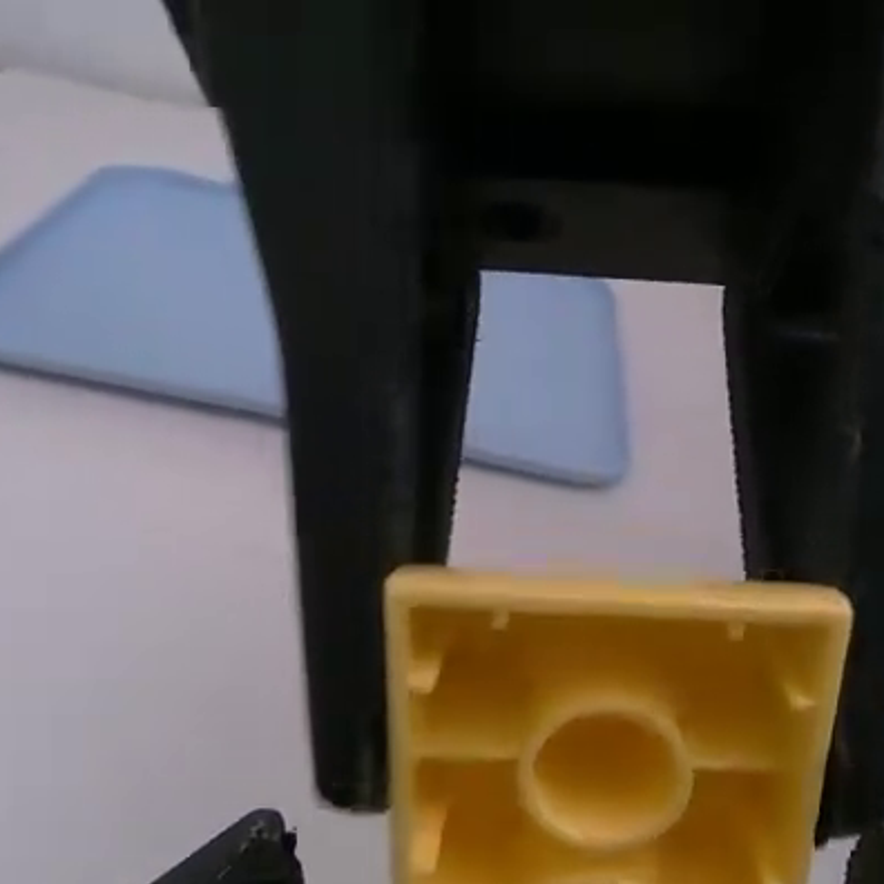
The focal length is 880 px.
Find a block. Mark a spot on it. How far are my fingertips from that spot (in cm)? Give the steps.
Where the fingertips would meet: at (570, 860), depth ≈ 9.5 cm
Block: at (608, 748), depth ≈ 6.7 cm
Ahead = object depth - fingertip depth = 6.7 - 9.5 = -2.8 cm
Right of the fingertips ≈ 0.3 cm
Down from the fingertips ≈ -1.9 cm
Total distance = sqrt(ahead^2 + right^2 + down^2) = sqrt((-2.8)^2 + 0.3^2 + (-1.9)^2) = 3.4 cm
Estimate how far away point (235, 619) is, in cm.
36.9
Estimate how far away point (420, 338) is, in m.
0.065
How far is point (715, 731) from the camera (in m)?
0.064
